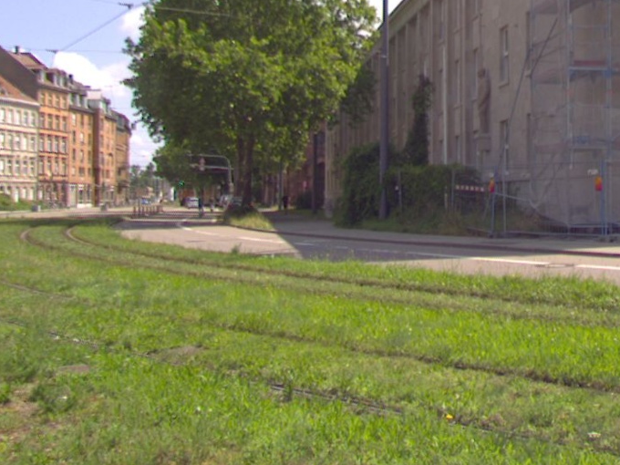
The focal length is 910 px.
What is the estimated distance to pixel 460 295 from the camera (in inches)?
517

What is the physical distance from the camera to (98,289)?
1510 centimetres

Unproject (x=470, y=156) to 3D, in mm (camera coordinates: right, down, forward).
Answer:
(7060, -3238, 39460)

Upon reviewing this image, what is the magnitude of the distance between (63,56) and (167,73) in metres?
17.4

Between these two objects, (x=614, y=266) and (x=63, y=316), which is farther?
(x=614, y=266)

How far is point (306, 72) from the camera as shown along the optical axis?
47304 millimetres

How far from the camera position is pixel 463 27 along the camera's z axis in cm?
3938

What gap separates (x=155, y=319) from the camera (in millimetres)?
11441

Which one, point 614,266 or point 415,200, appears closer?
point 614,266

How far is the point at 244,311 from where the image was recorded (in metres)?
11.5

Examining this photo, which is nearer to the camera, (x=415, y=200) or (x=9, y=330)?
(x=9, y=330)

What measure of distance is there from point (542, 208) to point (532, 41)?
490cm

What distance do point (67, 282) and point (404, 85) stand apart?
4034 centimetres

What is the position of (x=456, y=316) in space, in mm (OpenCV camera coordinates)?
(1630, 913, 10021)

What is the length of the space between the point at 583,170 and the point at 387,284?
13323mm

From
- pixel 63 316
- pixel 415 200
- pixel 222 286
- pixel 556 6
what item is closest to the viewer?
pixel 63 316

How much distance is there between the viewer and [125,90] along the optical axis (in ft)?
170

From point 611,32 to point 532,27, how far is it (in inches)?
129

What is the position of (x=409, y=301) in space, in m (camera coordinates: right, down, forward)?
(1.34, 0.88, 12.04)

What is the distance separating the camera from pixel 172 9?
4802cm

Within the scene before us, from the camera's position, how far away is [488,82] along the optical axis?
35560mm

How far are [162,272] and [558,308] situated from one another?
8.91 m

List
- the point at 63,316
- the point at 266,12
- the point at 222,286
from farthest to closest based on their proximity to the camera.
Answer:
the point at 266,12, the point at 222,286, the point at 63,316
